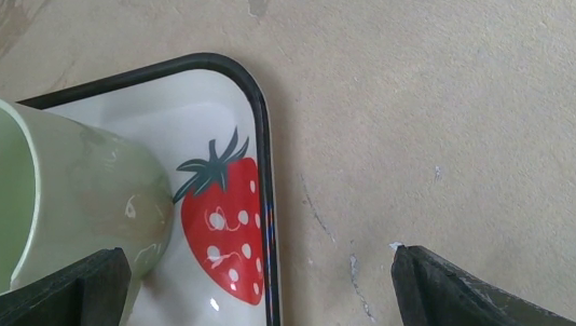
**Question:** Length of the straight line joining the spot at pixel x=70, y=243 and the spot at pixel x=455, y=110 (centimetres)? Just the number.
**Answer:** 16.8

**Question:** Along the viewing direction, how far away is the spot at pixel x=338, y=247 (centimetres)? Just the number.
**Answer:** 21.3

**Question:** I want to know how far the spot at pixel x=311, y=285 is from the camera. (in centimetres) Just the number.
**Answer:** 21.5

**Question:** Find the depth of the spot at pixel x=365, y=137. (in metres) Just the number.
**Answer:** 0.217

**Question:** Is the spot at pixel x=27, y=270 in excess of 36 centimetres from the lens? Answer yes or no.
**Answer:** no

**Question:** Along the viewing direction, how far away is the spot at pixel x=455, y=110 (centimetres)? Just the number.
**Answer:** 20.3

